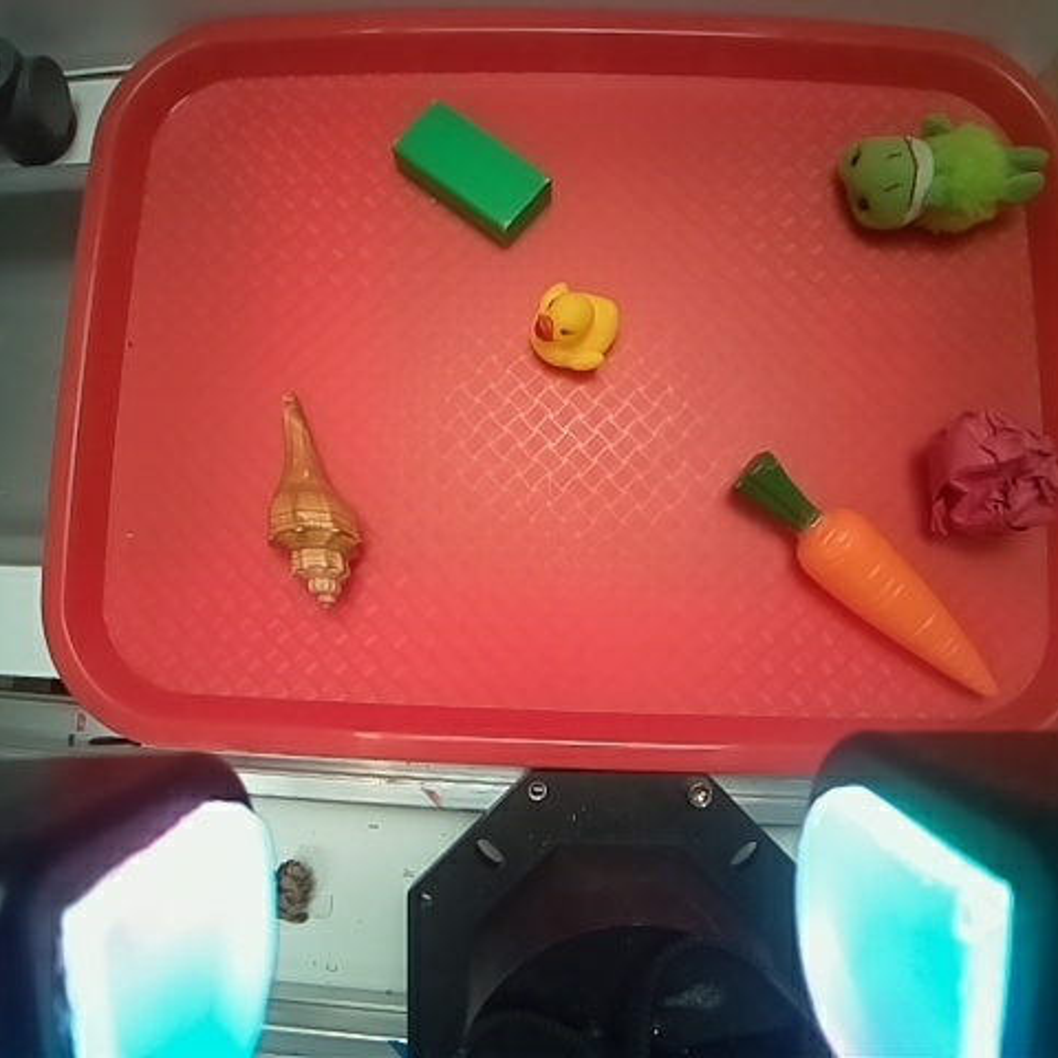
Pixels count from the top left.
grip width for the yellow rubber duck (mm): 31
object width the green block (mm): 32
